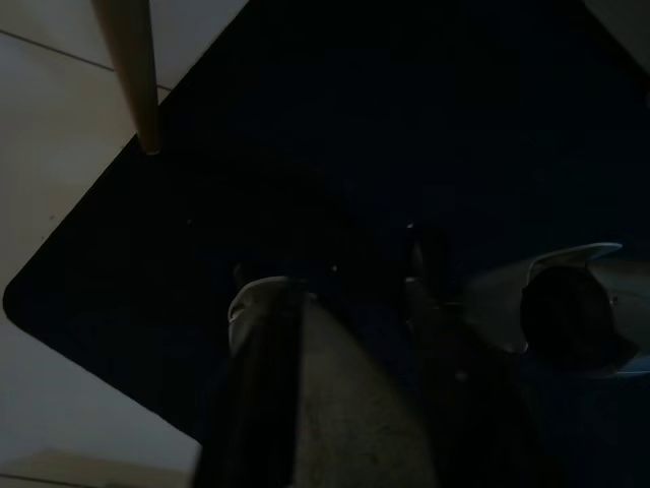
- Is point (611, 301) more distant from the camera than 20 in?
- Nope
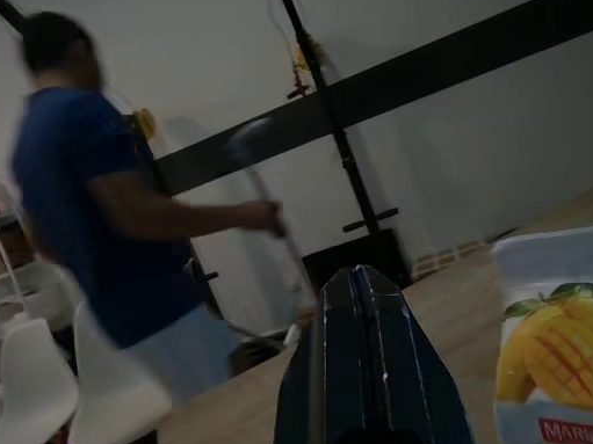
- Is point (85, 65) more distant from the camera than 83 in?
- Nope
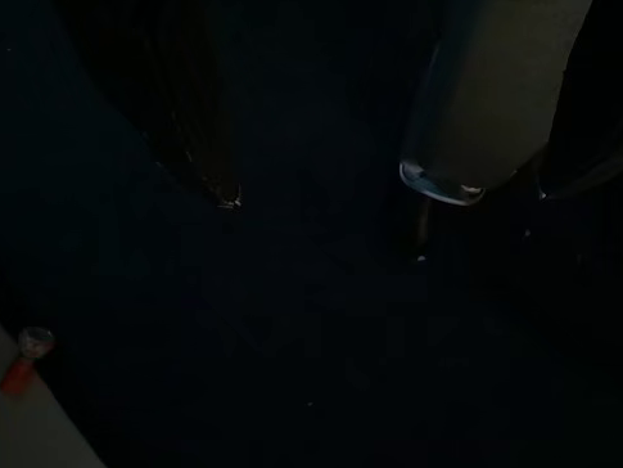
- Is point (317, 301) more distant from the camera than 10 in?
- Yep
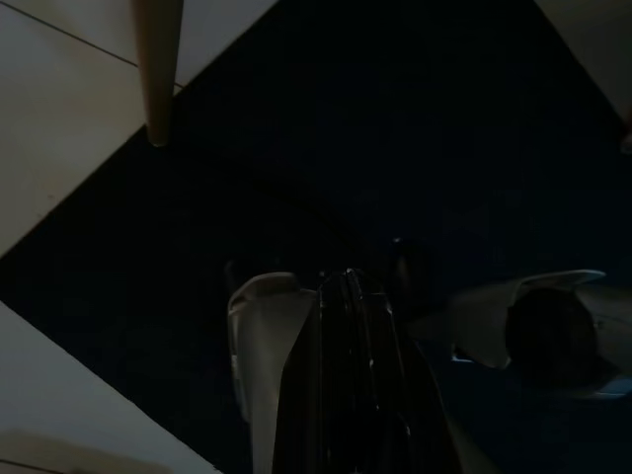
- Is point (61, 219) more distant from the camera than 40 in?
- Nope
